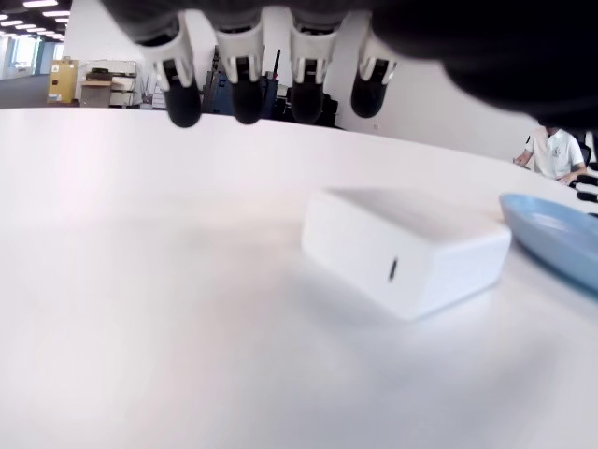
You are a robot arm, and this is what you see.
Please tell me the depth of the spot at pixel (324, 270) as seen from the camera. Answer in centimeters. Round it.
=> 14 cm
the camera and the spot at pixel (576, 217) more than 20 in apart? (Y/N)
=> N
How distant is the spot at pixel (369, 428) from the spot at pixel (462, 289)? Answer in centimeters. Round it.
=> 8 cm
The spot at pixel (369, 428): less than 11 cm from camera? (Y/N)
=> Y
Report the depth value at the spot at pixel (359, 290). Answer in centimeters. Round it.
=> 13 cm
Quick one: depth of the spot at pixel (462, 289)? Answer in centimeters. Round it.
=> 13 cm
